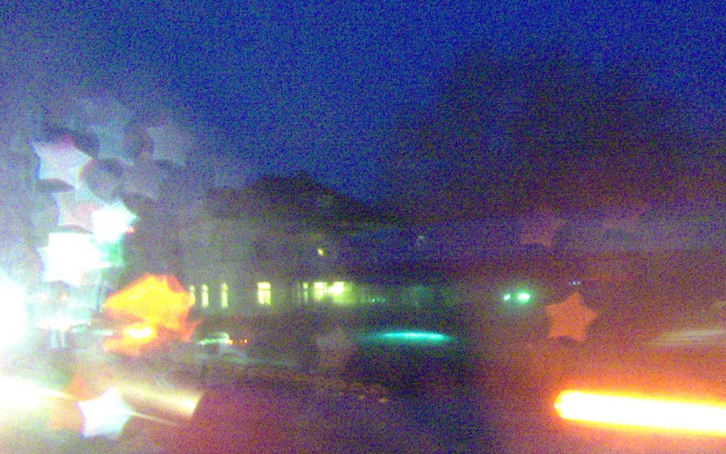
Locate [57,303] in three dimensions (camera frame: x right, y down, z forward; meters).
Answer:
(-33.86, 8.31, 68.94)

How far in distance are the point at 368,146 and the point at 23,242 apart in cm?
3250

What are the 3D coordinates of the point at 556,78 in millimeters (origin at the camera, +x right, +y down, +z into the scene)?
(649, -480, 2165)

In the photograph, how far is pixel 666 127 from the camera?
76.9 inches

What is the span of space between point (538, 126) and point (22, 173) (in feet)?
110

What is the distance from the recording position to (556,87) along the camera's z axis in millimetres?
2075

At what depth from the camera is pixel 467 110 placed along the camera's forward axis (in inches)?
93.4

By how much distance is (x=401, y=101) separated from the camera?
2337 millimetres

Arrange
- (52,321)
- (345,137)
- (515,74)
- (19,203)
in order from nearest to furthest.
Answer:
(515,74), (345,137), (19,203), (52,321)

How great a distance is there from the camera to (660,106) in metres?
2.06

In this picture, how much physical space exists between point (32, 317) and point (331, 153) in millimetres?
32465

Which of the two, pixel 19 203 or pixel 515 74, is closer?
pixel 515 74

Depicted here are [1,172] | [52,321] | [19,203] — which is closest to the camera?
[1,172]

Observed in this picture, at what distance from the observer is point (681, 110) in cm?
202

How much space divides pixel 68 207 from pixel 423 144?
33.5m

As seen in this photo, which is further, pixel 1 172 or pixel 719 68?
pixel 1 172

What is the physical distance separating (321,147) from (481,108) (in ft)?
2.17

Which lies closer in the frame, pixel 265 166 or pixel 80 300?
pixel 265 166

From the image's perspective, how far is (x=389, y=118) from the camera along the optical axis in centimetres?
261

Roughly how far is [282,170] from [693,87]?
1435mm

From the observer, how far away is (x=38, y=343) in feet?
41.9

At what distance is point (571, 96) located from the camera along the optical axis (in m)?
2.22

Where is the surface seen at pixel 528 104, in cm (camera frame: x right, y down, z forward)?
(55, -39, 213)
